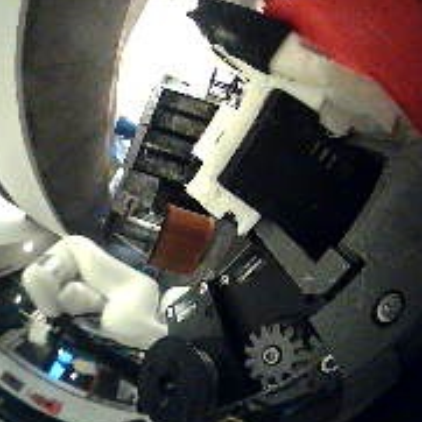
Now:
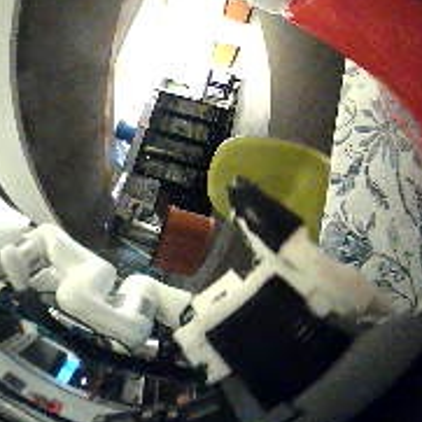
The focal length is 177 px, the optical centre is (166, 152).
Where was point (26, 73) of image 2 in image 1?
[31, 69]
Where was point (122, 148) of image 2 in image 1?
[121, 144]
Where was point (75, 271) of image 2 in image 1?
[123, 293]
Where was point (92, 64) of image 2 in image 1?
[96, 61]
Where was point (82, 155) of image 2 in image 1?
[83, 152]
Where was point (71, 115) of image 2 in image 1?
[73, 111]
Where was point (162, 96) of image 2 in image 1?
[163, 94]
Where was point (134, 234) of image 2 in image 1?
[129, 230]
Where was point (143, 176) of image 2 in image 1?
[143, 173]
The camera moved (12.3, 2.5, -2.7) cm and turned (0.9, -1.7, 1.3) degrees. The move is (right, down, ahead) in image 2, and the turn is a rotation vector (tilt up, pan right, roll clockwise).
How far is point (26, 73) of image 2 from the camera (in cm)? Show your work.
Match in image 1: (31, 69)
Lens distortion: too large to triangulate
Depth by eye: about 121.3 cm
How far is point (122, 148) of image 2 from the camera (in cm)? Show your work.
Match in image 1: (121, 144)
Lens distortion: small
Corrected for the turn = (121, 144) rotated by (-0.9, 1.7, -1.3) degrees = (126, 148)
Shift in x = 126 - 122 = 4 px, too small to triangulate
Depth by eye: about 451.5 cm
